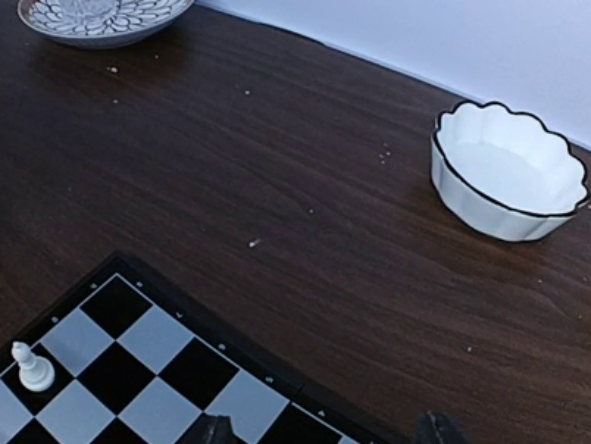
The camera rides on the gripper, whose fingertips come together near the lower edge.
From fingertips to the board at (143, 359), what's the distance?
18.3 cm
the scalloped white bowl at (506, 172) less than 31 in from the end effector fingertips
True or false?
true
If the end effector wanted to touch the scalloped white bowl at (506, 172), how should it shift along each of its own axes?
16.6 cm right / 8.1 cm down / 32.3 cm forward
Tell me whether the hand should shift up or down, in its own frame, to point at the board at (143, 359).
down
